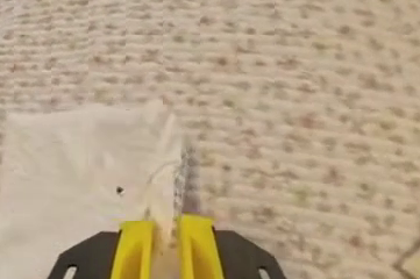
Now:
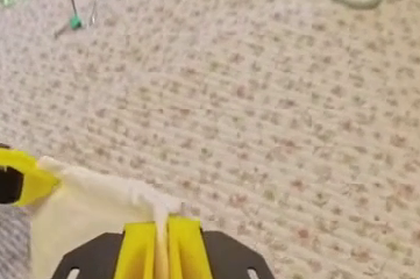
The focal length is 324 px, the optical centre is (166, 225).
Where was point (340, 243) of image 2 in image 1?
[262, 58]
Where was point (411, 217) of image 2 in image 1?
[330, 17]
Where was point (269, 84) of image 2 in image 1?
out of view
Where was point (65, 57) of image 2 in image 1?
out of view
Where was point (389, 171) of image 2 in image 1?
out of view
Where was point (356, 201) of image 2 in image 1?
[268, 17]
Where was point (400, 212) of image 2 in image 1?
[318, 15]
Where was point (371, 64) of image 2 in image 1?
out of view
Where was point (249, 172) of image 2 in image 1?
[155, 28]
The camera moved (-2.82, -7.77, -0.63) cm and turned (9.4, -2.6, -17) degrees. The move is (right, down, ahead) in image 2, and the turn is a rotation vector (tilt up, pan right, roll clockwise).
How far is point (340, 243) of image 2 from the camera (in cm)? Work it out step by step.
Same point in image 1: (262, 58)
Lens distortion: too large to triangulate
Depth ≈ 24.5 cm
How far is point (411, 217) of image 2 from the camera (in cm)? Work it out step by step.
Same point in image 1: (330, 17)
Lens distortion: too large to triangulate
Depth ≈ 22.9 cm
